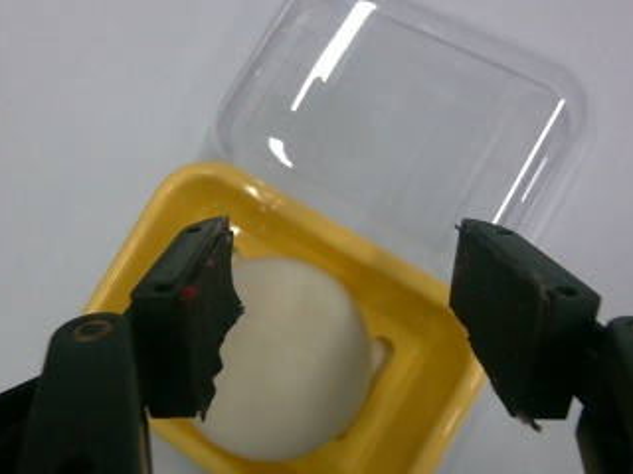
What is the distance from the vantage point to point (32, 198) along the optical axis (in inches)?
8.13

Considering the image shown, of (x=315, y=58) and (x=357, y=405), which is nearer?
(x=357, y=405)

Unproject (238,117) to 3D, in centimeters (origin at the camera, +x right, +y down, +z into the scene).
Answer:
(-3.6, -5.5, 19.7)

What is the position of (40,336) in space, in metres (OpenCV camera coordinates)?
(-0.129, 0.047, 0.195)

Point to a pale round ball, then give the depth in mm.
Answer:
(295, 364), 132 mm

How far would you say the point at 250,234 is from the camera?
178 millimetres

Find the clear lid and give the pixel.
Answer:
(410, 119)

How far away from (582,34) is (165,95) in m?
0.186

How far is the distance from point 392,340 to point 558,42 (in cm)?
14.3

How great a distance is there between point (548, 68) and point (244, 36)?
0.136 metres

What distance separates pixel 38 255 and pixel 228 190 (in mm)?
113

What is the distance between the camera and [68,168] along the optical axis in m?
0.206

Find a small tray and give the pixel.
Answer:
[184, 204]

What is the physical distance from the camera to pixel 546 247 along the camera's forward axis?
0.171m

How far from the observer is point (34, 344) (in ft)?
0.640

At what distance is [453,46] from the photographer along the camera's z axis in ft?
0.616

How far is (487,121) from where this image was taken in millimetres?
181

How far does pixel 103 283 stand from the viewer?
15.4 cm

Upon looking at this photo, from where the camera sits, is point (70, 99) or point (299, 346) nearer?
point (299, 346)

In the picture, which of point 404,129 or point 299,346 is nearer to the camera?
point 299,346
